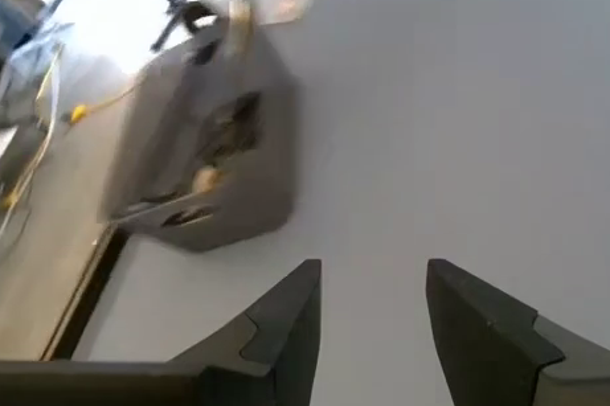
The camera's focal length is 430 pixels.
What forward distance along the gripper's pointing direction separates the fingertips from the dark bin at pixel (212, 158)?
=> Something like 28.5 centimetres.
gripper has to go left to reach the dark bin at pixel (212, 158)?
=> yes
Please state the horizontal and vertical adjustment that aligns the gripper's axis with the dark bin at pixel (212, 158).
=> Move the gripper 12.2 centimetres left and 4.1 centimetres down.
